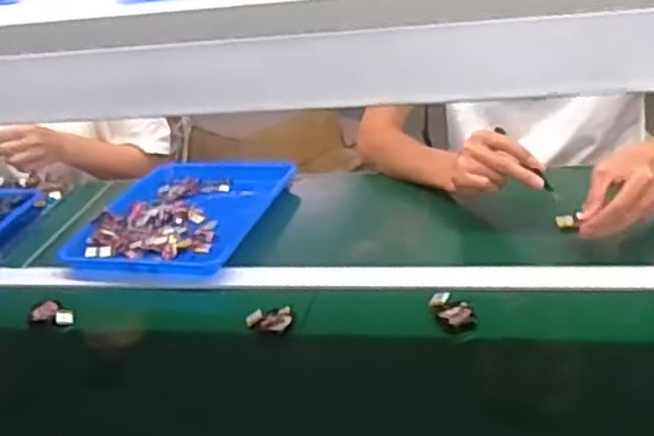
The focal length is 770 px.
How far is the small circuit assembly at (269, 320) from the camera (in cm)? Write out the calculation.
Endpoints: (245, 323), (294, 318)
Real size: about 5.6 cm
Apparent size = sqrt((294 - 245)^2 + (323 - 318)^2) = 49 px
Depth = focal length * real size / apparent size = 770 * 5.6 / 49 = 88.0 cm
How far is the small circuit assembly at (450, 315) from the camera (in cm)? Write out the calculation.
Endpoints: (431, 312), (475, 312)
Real size: about 4.9 cm
Apparent size = 475 - 431 = 44 px
Depth = focal length * real size / apparent size = 770 * 4.9 / 44 = 85.8 cm
